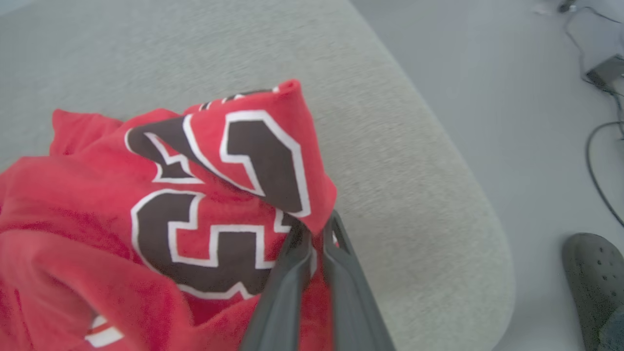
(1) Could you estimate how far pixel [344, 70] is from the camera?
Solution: Roughly 20.1 centimetres
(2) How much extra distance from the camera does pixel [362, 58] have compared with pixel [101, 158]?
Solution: Roughly 5.4 centimetres
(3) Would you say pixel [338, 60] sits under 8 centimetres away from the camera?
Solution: No
